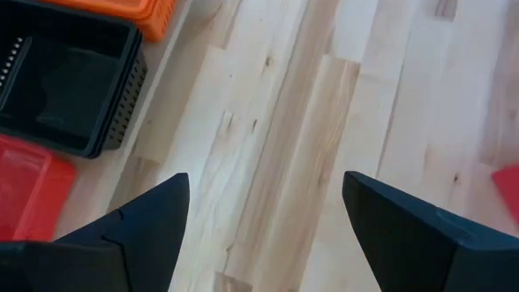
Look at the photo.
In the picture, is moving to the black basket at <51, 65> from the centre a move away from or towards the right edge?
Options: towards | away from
away from
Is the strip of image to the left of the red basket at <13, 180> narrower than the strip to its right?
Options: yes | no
yes
